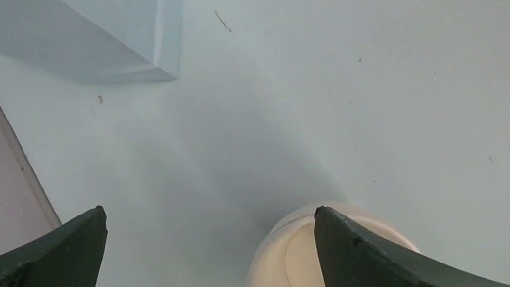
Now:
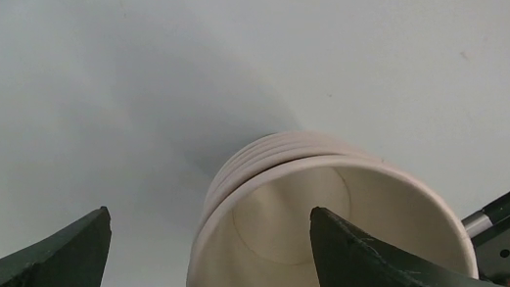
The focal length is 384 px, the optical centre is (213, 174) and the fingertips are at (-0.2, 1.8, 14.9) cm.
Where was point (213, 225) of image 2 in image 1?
[264, 259]
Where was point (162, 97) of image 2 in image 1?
[239, 170]
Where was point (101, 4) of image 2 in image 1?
[203, 101]
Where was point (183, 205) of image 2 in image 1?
[244, 258]
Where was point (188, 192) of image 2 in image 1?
[249, 246]
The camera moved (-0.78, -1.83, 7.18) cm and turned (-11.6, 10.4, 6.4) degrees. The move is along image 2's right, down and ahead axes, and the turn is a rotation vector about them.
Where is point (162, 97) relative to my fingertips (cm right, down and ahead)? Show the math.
Match in image 1: (239, 170)
Lens distortion: small
With the camera's turn undone = (239, 170) rotated by (11.6, -10.4, -6.4) degrees = (164, 92)
Shift in y = 92 - 97 = -5 px, too small to triangulate
Depth by eye ≈ 25.9 cm
Right of the camera = (x - centre x) × depth / focal length = (162 - 213) × 25.9 / 384 = -3.4 cm
Down from the camera = (y - centre y) × depth / focal length = (97 - 174) × 25.9 / 384 = -5.2 cm
Offset = (right, down, depth) - fingertips = (-3.4, -5.2, 25.9) - (-0.2, 1.8, 14.9) = (-3.2, -7.0, 11.0) cm
Would closing now pinch that exact spot? no
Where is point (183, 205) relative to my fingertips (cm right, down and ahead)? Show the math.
Match in image 1: (244, 258)
Lens distortion: small
With the camera's turn undone = (244, 258) rotated by (11.6, -10.4, -6.4) degrees = (179, 179)
Shift in y = 179 - 205 = -26 px
Pixels from centre = 179 - 174 = 5 px
Depth = (focal length × move down - pixels from centre × move ahead) / shift = (384 × (-1.83) - 5 × 7.18) / (-26) = (-702.72 - 35.9) / (-26) = -738.62 / (-26) = 28.4 cm
Right of the camera = (x - centre x) × depth / focal length = (183 - 213) × 28.4 / 384 = -2.2 cm
Down from the camera = (y - centre y) × depth / focal length = (205 - 174) × 28.4 / 384 = 2.3 cm
Offset = (right, down, depth) - fingertips = (-2.2, 2.3, 28.4) - (-0.2, 1.8, 14.9) = (-2.0, 0.5, 13.5) cm
Would closing now pinch that exact spot? no
